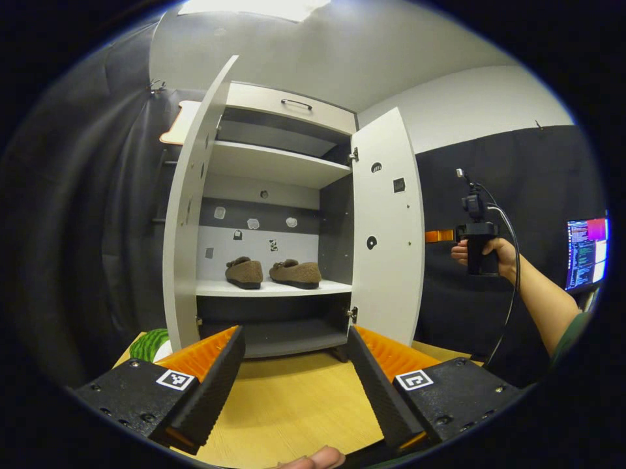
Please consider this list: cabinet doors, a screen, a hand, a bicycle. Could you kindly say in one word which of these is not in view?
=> Bicycle
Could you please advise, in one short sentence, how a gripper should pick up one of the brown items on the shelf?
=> Grasp it gently by its upper edge and lift it straight up before pulling it out.
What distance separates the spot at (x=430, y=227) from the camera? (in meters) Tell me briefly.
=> Close to 1.038 meters.
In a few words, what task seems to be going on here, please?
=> Handling shoes in a cabinet
